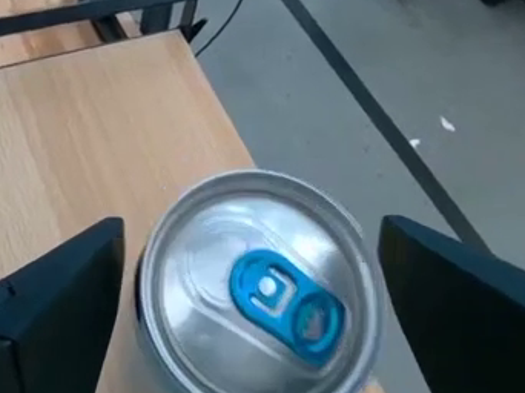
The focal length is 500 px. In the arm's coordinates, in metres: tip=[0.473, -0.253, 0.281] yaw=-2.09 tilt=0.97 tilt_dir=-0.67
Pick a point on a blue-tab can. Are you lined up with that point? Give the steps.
Blue-tab can: pixel (261, 312)
Where the gripper would land if lowered vertically: (258, 233)
Gap right in the picture: about -0.001 m
Gap up in the picture: about -0.017 m
Picture right, in the arm's axes = (cos(yaw), sin(yaw)) = (cos(-2.09), sin(-2.09)) = (-0.496, -0.868)
Picture up, in the arm's axes = (-sin(yaw), cos(yaw)) = (0.868, -0.496)
Move = gap right * picture right + gap up * picture up = -0.001 * (-0.496, -0.868) + (-0.017) * (0.868, -0.496) = (-0.014, 0.009) m
Goal = tip + move = (0.473, -0.253) + (-0.014, 0.009) = (0.459, -0.244) m
Distance to move = sqrt((-0.014)^2 + 0.009^2) = 0.017 m
Lined up (within 0.02 m)? 0.017 < 0.02, so yes
